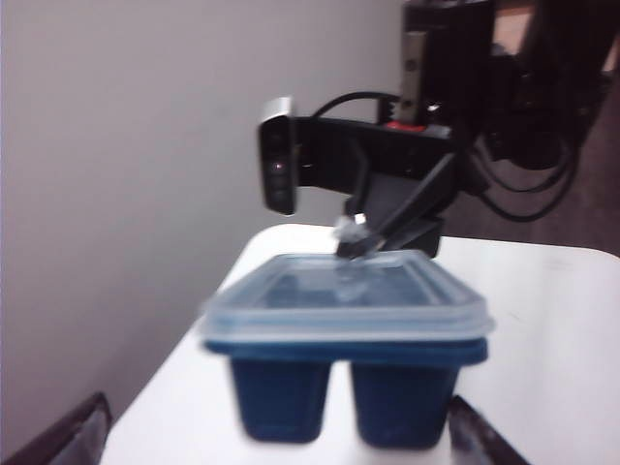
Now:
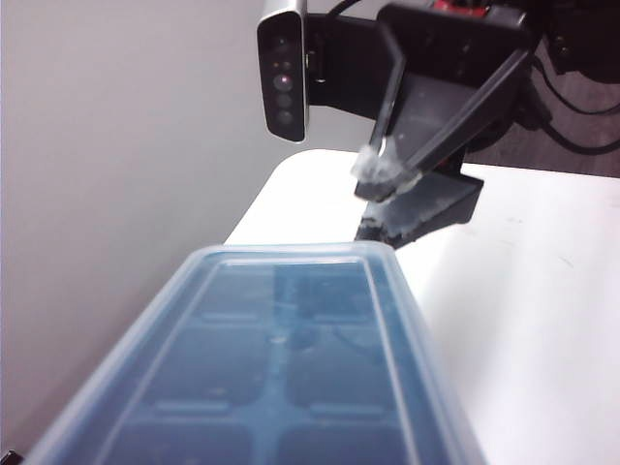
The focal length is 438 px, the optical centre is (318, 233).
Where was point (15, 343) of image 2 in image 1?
out of view
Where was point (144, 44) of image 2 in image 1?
[128, 127]
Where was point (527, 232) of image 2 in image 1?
[480, 293]
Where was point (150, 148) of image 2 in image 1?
[126, 221]
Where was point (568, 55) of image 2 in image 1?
[500, 147]
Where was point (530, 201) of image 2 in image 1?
[480, 265]
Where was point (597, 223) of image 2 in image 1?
[537, 283]
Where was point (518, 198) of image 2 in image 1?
[470, 263]
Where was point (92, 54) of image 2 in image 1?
[79, 135]
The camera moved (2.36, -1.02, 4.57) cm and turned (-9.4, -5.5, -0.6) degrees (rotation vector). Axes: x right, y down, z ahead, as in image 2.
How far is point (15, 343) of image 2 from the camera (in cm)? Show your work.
In image 1: out of view, so can't triangulate
Estimated depth ≈ 62.4 cm
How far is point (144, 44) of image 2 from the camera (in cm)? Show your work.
In image 1: (128, 127)
Lens distortion: small
With the camera's turn undone = (128, 127) rotated by (9.4, 5.5, 0.6) degrees = (169, 51)
Shift in x = 169 - 144 = 25 px
Pixels from centre = 169 - 318 = -149 px
Depth = (focal length · move right - pixels from centre · move ahead) / shift = (438 · 2.36 - (-149) · 4.57) / 25 = (1033.68 - (-680.93)) / 25 = 1714.61 / 25 = 68.6 cm
